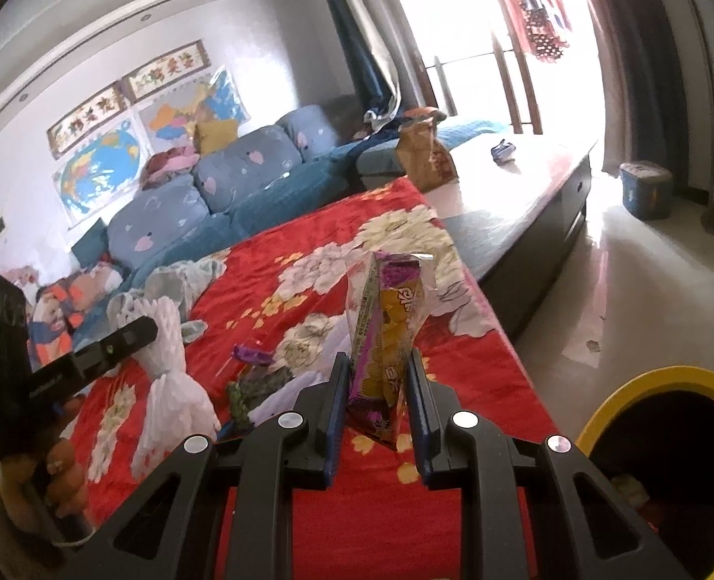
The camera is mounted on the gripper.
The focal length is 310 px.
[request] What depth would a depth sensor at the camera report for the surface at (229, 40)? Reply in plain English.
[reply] It's roughly 2196 mm from the lens.
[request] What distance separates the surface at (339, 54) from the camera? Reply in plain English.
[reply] It's roughly 2632 mm from the lens.
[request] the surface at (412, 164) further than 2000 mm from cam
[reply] no
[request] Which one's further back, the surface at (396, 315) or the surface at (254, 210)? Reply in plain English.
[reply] The surface at (254, 210) lies farther out.
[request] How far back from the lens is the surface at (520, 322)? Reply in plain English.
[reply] Looks like 875 mm.
